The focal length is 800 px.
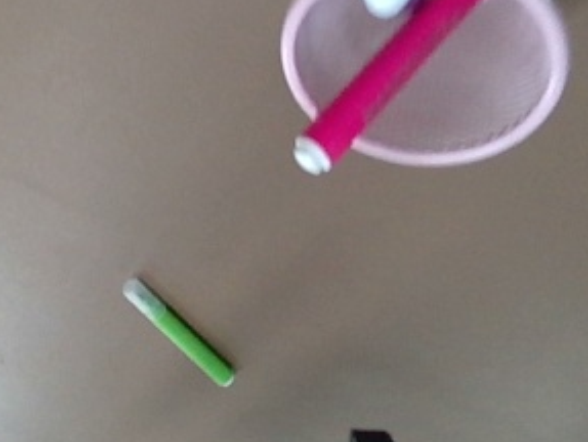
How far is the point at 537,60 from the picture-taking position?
0.866 ft

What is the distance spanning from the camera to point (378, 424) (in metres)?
0.67

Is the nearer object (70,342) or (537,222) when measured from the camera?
(537,222)

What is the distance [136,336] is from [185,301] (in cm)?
8.7

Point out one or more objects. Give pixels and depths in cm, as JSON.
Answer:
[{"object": "leaning magenta pen", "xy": [398, 70], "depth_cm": 26.4}]

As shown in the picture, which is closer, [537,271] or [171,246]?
[537,271]

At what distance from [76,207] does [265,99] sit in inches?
7.47

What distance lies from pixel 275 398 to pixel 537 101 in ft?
1.54

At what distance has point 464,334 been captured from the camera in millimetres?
546

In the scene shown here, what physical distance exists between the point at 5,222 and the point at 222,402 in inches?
10.26

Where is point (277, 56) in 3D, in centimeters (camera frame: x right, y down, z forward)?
(-0.9, -8.3, 39.8)

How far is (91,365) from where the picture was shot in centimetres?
73.2

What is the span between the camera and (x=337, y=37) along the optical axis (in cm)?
29.6

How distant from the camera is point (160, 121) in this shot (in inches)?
17.92

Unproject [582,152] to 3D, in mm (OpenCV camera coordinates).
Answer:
(137, -34, 404)

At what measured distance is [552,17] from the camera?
241 mm

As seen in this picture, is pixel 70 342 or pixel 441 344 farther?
pixel 70 342

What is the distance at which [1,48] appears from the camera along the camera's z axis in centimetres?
43.8
